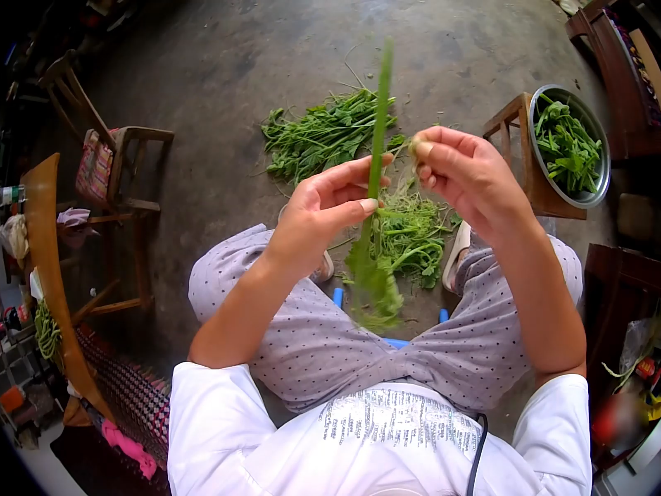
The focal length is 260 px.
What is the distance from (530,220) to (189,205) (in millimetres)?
981

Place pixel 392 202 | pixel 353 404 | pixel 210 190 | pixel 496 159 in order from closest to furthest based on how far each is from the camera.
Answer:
pixel 496 159, pixel 353 404, pixel 392 202, pixel 210 190

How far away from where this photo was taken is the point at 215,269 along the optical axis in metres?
0.332

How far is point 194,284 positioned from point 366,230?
25.3cm

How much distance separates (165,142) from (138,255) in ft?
1.668

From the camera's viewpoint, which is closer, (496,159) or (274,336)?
(496,159)

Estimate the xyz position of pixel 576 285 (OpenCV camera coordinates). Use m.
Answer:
(0.312, 0.048, 0.208)

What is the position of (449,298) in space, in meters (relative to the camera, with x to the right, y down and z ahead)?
(0.377, 0.160, 0.735)

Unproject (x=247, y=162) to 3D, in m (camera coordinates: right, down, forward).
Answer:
(-0.272, -0.276, 0.767)

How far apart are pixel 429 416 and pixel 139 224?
1.207 meters

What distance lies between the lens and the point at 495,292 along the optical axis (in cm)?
32.1

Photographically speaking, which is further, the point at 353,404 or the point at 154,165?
the point at 154,165

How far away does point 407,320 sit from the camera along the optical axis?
77.5 cm

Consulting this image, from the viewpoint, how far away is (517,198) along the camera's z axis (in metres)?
0.151

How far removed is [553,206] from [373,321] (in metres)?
0.469

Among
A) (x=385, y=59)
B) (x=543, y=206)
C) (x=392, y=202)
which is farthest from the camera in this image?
(x=392, y=202)

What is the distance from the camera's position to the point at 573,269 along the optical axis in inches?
8.36

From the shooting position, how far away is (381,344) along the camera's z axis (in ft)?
1.588

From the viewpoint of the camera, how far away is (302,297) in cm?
44.6

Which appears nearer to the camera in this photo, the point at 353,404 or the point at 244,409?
the point at 244,409

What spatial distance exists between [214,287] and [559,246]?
477 mm

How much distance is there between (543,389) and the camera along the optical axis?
186mm

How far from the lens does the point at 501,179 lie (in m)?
0.153
